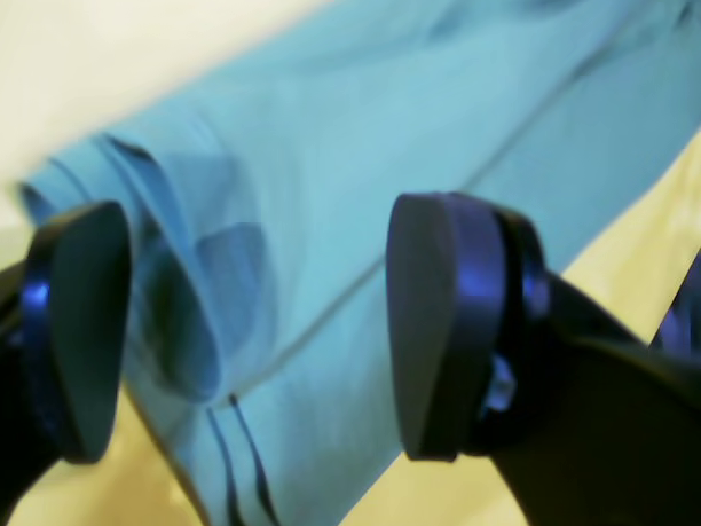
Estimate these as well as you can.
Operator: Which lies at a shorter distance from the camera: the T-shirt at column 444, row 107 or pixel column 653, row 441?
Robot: pixel column 653, row 441
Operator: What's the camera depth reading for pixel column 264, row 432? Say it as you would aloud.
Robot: eighteen centimetres
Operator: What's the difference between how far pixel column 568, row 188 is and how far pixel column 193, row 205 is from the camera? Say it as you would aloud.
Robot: fifteen centimetres
